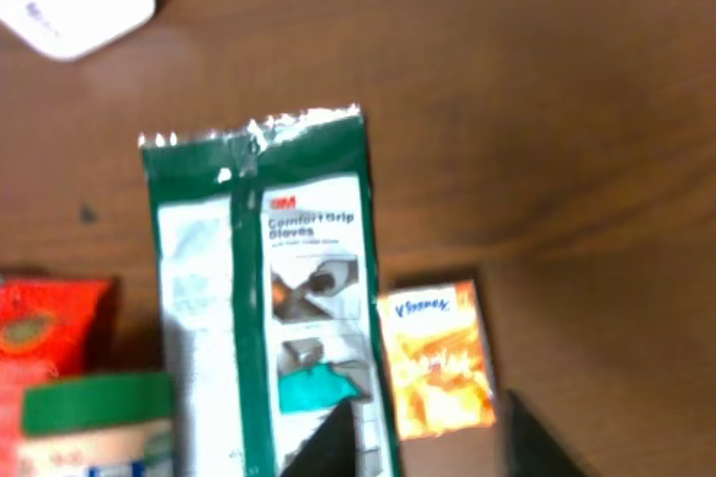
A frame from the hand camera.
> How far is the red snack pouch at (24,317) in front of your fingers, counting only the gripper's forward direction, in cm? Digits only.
16
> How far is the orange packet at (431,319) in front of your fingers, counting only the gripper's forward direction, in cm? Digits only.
14
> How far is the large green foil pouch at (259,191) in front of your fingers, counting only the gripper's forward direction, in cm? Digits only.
21
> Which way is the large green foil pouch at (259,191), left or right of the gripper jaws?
left
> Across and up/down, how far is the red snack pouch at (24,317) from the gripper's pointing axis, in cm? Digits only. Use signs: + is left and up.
[+23, -7]
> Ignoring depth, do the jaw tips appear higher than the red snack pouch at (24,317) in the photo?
no
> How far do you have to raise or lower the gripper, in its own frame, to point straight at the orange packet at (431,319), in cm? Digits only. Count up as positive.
-6
